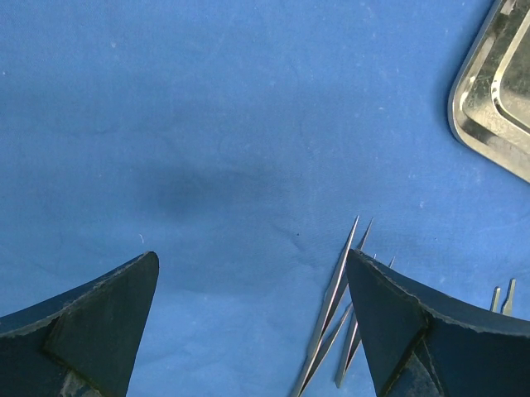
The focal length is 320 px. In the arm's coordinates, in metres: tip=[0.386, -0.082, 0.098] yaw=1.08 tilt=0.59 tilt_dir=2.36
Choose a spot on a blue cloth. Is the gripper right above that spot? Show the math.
Blue cloth: pixel (219, 136)
Where the gripper would land: (236, 208)
Offset right in the image ~ -0.009 m
Offset up in the image ~ 0.047 m
Image right, in the arm's axes = (cos(yaw), sin(yaw)) = (cos(1.08), sin(1.08)) = (0.471, 0.882)
Image up, in the arm's axes = (-sin(yaw), cos(yaw)) = (-0.882, 0.471)
Move = offset right * image right + offset up * image up = -0.009 * (0.471, 0.882) + 0.047 * (-0.882, 0.471) = (-0.046, 0.014) m
Target = tip + move = (0.386, -0.082) + (-0.046, 0.014) = (0.340, -0.068) m
Length of the move = sqrt((-0.046)**2 + 0.014**2) = 0.048 m
Lined up (within 0.02 m)? 0.048 >= 0.02, so no
